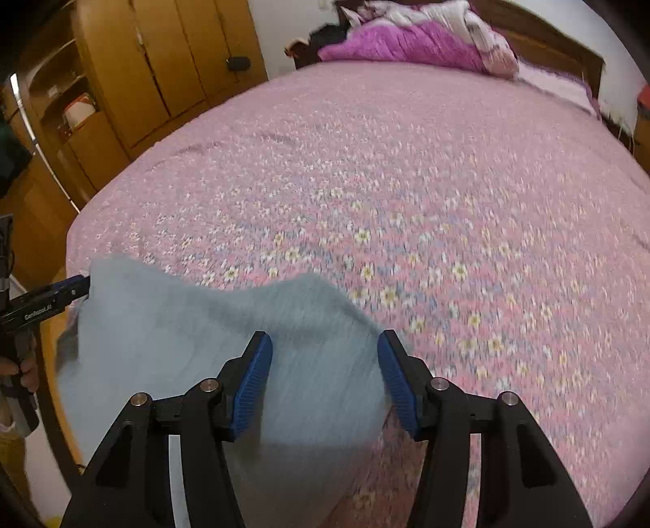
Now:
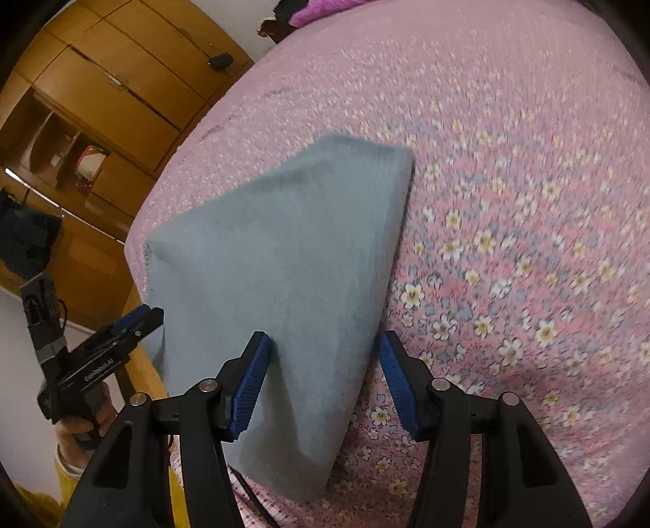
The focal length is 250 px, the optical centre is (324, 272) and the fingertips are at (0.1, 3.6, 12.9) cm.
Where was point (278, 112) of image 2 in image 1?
[268, 169]
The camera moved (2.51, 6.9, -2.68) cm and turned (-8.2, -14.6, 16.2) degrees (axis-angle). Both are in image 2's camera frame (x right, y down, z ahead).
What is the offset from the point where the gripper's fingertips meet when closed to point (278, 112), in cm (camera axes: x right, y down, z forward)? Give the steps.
In image 1: (268, 169)
Lens distortion: too large to triangulate
Depth ≈ 24.8 cm
Right of the camera ≈ -5.4 cm
Down from the camera ≈ -18.9 cm
Offset = (right, down, depth) - fingertips = (-5.4, -18.9, 24.8) - (0.1, 3.6, 12.9) = (-5.5, -22.5, 11.9) cm
If I closed now, would that point be between the fingertips? no
